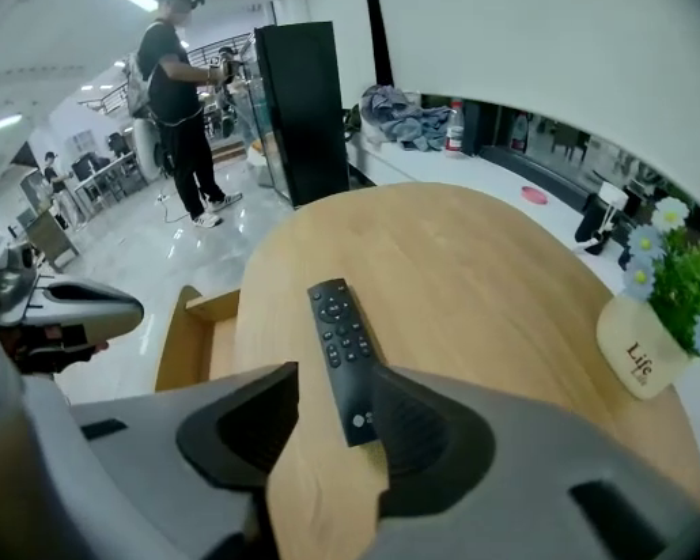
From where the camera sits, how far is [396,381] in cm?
9.2

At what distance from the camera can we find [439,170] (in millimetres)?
689

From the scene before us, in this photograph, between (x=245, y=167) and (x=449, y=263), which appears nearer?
(x=449, y=263)

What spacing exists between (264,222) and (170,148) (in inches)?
33.73

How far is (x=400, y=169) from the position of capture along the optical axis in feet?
2.92

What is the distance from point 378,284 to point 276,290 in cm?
12.1

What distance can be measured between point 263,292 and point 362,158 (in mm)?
1360

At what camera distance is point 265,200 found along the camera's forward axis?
1.42 meters

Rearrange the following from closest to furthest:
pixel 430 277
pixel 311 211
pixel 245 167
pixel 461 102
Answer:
pixel 430 277
pixel 311 211
pixel 461 102
pixel 245 167

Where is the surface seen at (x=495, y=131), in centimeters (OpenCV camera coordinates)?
(63.4, -61.5, 64.7)

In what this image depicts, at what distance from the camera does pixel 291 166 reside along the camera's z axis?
106.6cm

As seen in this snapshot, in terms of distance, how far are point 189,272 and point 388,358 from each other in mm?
1196

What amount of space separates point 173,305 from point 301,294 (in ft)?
0.83

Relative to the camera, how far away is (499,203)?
34.0cm

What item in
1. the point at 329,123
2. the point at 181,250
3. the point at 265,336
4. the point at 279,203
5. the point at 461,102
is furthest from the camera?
the point at 279,203

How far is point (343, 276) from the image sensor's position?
0.24 metres

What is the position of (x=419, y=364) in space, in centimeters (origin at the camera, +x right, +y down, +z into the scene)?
(6.1, 7.4, 17.0)

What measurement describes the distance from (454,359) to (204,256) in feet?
4.22

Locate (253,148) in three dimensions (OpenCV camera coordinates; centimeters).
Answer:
(-89.1, -122.3, 156.4)

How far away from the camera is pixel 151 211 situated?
5.469 feet

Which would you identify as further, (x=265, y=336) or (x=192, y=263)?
(x=192, y=263)

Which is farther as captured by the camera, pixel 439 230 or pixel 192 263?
pixel 192 263

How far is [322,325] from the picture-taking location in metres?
0.18
